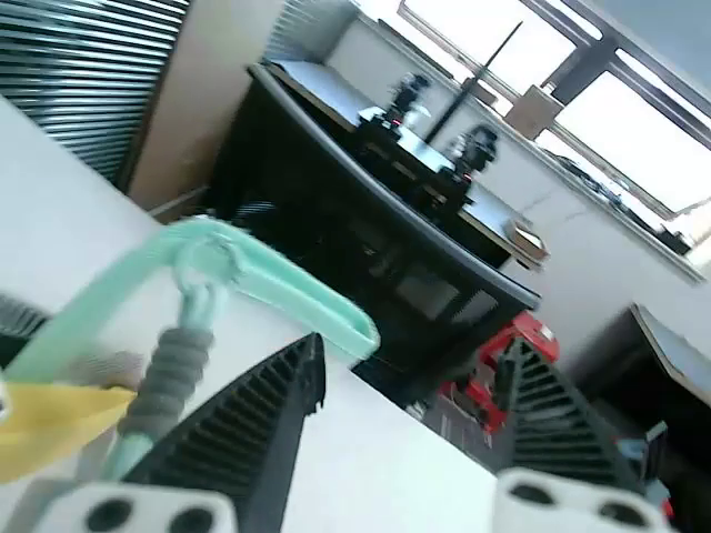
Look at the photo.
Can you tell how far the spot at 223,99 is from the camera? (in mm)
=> 1408 millimeters
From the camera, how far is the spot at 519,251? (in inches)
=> 64.3 inches
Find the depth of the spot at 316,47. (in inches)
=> 67.5 inches
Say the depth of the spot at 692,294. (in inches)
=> 88.8 inches
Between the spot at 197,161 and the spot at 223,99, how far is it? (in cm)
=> 20.7 centimeters
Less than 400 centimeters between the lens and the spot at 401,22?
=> Yes
